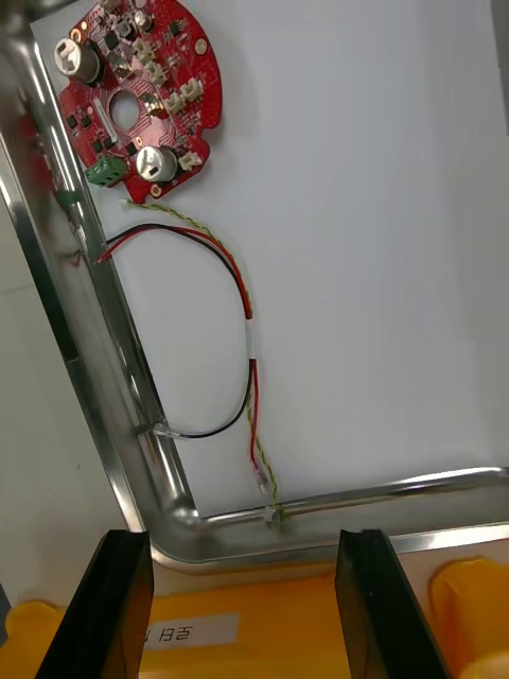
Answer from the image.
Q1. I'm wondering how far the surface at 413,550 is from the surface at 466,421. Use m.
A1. approximately 0.077 m

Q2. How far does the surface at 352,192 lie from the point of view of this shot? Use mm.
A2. approximately 212 mm

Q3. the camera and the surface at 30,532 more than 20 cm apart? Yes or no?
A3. yes

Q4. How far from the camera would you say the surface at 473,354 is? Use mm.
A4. approximately 225 mm

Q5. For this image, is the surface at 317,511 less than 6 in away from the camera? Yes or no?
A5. no

